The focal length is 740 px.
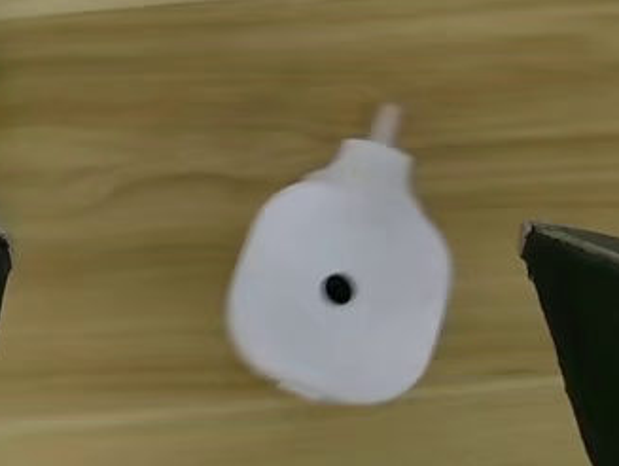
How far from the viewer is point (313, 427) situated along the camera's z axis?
0.734ft

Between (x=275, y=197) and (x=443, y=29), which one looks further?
(x=443, y=29)

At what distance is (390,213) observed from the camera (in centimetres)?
21.7

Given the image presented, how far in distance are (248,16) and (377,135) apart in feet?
0.207

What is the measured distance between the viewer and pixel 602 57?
268 mm

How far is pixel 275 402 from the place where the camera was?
225 millimetres

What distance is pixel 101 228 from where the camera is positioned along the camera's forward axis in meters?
0.234

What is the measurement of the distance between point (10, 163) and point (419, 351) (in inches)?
5.59

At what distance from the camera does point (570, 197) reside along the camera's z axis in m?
0.252

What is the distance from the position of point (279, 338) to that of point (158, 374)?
4.1 centimetres

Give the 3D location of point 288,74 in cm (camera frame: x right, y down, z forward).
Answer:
(-0.8, -5.5, 25.5)

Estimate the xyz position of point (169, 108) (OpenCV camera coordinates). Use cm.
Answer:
(-4.8, -4.2, 24.8)

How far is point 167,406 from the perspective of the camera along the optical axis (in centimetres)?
22.1

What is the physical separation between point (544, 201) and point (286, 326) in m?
0.097

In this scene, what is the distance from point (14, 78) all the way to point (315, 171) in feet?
0.356

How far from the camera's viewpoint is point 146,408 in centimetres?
22.0

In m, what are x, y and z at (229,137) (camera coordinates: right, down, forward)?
(-0.027, -0.032, 0.248)

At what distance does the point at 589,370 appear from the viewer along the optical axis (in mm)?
92

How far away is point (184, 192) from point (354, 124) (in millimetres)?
62
